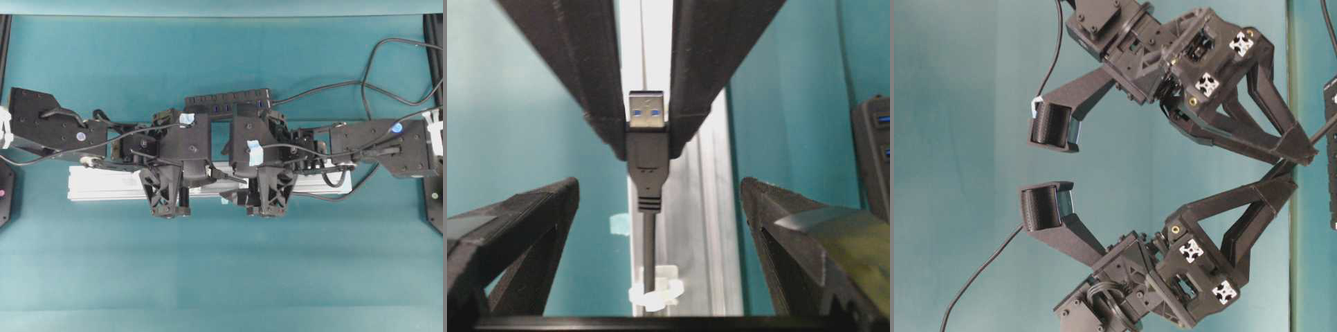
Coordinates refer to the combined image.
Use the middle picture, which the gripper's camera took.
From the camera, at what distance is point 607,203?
0.916 ft

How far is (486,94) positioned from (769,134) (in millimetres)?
184

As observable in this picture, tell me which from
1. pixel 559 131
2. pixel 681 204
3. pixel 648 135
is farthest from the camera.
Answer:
pixel 559 131

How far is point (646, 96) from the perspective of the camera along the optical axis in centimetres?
14.2

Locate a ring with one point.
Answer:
(655, 294)

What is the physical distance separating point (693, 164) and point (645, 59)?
0.259 feet

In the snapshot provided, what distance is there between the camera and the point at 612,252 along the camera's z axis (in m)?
0.27

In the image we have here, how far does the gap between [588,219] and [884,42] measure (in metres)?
0.23

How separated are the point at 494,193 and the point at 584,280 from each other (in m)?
0.08

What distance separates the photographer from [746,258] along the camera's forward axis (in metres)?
0.28

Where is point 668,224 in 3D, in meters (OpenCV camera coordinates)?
(0.002, 0.029, 0.253)

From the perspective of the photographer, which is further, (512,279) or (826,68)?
(826,68)

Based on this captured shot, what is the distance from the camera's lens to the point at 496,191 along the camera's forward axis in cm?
27.8

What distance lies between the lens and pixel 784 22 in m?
0.31

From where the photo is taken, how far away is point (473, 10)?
0.30 metres

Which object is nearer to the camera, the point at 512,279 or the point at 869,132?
the point at 512,279

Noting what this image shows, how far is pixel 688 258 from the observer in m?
0.25

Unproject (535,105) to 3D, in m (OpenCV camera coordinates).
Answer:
(-0.083, -0.043, 0.289)
